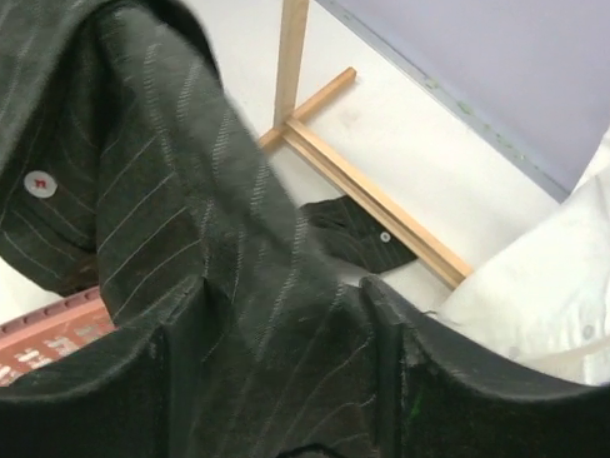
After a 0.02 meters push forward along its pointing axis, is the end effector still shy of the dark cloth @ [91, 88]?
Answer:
yes
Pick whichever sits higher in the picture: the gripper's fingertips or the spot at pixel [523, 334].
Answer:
the gripper's fingertips
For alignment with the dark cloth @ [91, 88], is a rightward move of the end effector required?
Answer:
no
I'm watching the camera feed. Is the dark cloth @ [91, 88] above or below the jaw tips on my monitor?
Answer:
above
